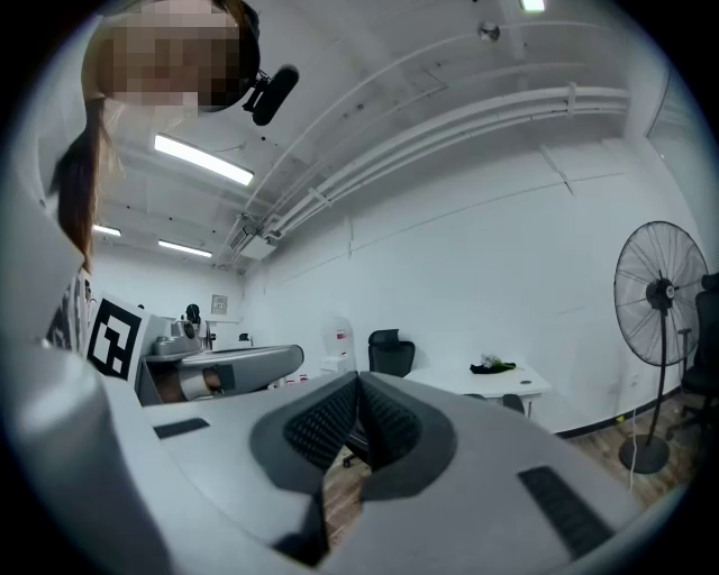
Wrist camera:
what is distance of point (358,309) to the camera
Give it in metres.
about 1.937 metres
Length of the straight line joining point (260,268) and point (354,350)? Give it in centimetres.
about 333.0 centimetres
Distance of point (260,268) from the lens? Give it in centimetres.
about 384.0 centimetres
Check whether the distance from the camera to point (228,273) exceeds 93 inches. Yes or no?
yes
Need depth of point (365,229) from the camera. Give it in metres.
about 2.086 metres
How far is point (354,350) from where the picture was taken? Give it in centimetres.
about 187.9 centimetres
